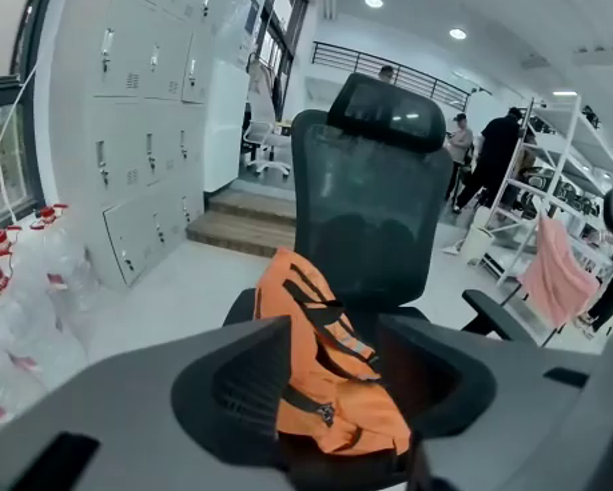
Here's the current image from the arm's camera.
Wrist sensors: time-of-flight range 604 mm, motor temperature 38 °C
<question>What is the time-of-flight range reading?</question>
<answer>The time-of-flight range reading is 604 mm.</answer>
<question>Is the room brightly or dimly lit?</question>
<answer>The room is brightly lit, with ceiling lights on and daylight from the windows.</answer>
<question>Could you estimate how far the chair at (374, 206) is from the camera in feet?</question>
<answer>roughly 1.8 feet</answer>
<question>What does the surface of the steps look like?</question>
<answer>The steps have a brownish, wood-like surface.</answer>
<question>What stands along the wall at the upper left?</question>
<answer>White lockers</answer>
